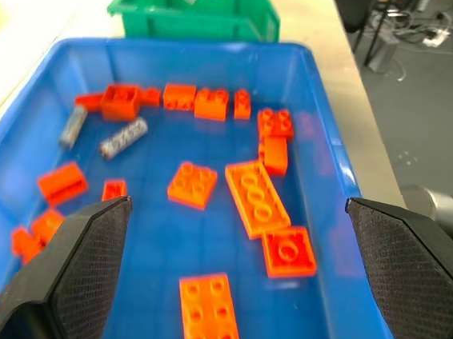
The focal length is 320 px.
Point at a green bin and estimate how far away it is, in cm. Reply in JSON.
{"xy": [227, 5], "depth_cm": 37.8}
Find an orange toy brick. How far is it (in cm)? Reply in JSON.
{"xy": [262, 212], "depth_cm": 22.4}
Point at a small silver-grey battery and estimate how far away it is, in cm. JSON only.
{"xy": [113, 145], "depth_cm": 26.7}
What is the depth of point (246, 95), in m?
0.306
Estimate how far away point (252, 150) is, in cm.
27.7
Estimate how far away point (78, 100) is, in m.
0.302
